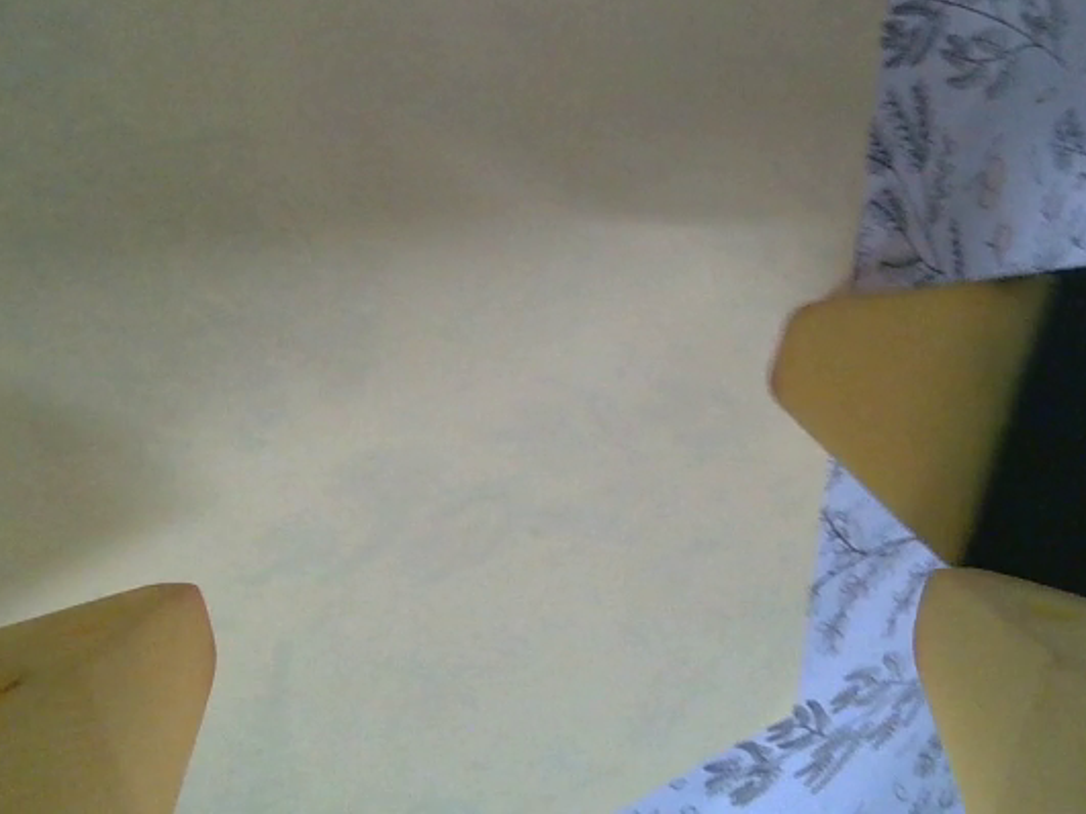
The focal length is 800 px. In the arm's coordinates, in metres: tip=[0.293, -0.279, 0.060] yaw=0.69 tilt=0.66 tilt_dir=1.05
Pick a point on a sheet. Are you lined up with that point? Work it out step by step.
Sheet: pixel (375, 285)
Spot straight below the gripper: (401, 491)
Error right in the image ≈ -0.003 m
Error up in the image ≈ 0.034 m
Image right, in the arm's axes = (cos(yaw), sin(yaw)) = (cos(0.69), sin(0.69)) = (0.771, 0.637)
Image up, in the arm's axes = (-sin(yaw), cos(yaw)) = (-0.637, 0.771)
Move = error right × image right + error up × image up = -0.003 × (0.771, 0.637) + 0.034 × (-0.637, 0.771) = (-0.024, 0.024) m
New position = tip + move = (0.293, -0.279) + (-0.024, 0.024) = (0.269, -0.255) m
Distance to move = √((-0.024)² + 0.024²) = 0.034 m
Lined up (within 0.02 m)? 0.034 ≥ 0.02, so no
